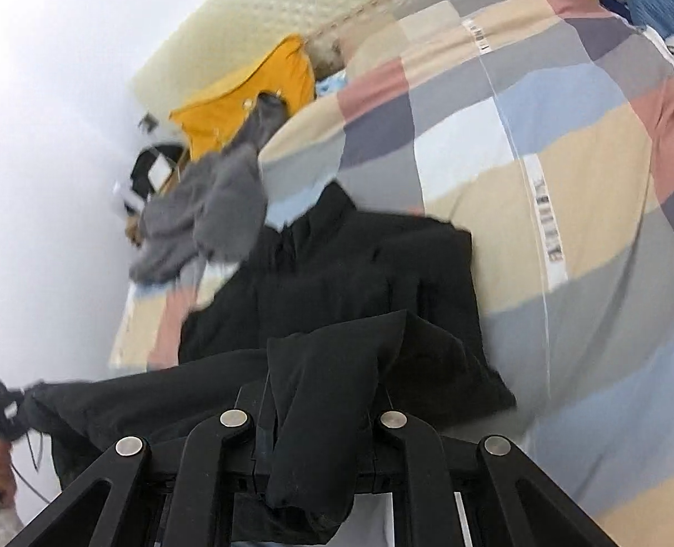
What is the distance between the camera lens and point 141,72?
3.538ft

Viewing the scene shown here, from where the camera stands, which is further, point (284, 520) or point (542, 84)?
point (542, 84)

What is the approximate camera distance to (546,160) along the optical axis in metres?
0.429

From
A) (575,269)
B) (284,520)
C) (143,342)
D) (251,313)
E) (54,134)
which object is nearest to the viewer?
(284,520)

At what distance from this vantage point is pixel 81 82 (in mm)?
1140

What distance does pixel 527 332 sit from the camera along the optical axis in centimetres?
34.1

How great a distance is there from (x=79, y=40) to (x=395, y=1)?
1.381m

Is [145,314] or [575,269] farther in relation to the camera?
[145,314]

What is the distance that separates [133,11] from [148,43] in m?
0.172

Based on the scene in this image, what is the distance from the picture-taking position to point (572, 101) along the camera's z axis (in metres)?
0.422

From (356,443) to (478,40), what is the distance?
842 mm

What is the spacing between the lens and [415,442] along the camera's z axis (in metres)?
0.072

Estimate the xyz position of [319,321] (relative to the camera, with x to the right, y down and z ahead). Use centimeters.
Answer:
(-1.9, 5.3, 37.3)

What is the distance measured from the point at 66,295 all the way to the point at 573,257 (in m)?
1.739

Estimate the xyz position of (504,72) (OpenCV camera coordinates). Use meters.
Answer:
(0.337, -0.386, 0.523)

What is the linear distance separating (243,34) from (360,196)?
0.857m

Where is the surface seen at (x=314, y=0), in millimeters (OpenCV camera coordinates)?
(-53, -892, 854)

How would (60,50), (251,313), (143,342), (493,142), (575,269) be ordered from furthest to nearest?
(60,50), (143,342), (493,142), (251,313), (575,269)

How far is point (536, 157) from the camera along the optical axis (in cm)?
44.2

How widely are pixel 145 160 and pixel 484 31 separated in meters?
1.648

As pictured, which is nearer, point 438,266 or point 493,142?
point 438,266

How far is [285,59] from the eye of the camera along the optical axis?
3.059 feet

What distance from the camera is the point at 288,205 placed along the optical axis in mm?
761
